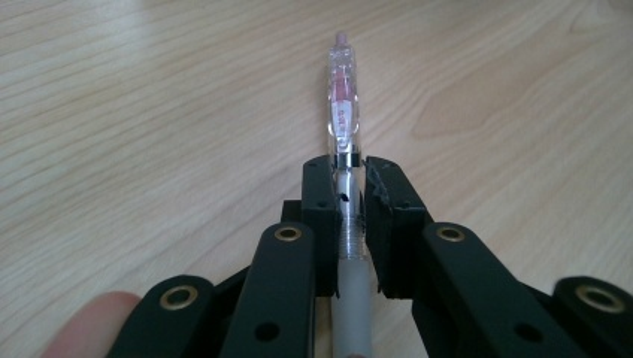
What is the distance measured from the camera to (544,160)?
137 millimetres

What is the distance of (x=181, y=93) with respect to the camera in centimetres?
12.1

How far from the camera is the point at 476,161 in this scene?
13.1 centimetres

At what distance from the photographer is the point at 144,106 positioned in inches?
4.59

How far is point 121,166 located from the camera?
0.350 feet

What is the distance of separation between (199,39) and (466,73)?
0.12 m

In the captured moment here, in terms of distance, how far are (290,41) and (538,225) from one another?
0.412ft

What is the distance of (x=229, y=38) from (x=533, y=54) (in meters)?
0.15

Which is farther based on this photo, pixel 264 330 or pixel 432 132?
pixel 432 132

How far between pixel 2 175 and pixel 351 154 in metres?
0.11

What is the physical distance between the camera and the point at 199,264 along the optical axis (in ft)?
0.32

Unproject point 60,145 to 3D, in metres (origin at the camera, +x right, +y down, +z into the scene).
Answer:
(-0.085, -0.011, 0.106)

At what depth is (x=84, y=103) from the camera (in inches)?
4.46

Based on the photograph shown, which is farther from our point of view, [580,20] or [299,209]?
[580,20]

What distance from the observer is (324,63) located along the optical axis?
13.9 centimetres

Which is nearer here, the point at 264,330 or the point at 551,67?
the point at 264,330

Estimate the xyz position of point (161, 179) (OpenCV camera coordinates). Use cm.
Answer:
(-5.1, 0.0, 10.7)

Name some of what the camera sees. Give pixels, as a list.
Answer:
- clear pen [342,112]
